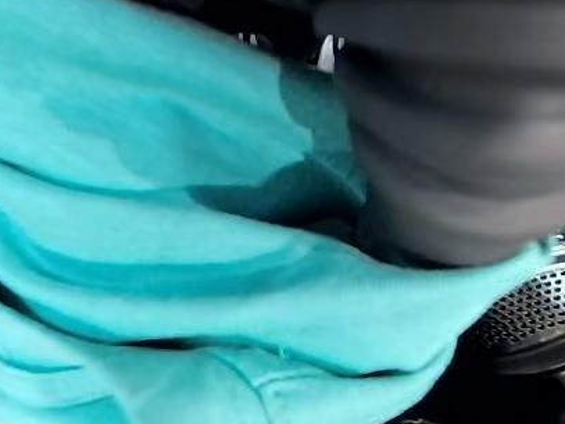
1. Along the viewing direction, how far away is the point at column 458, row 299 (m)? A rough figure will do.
Approx. 0.07 m
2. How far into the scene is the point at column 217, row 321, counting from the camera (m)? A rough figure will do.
Approx. 0.08 m
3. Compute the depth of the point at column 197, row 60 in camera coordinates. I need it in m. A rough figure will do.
Approx. 0.07 m
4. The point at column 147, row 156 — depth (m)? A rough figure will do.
Approx. 0.08 m
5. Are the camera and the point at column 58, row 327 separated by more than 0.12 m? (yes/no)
No
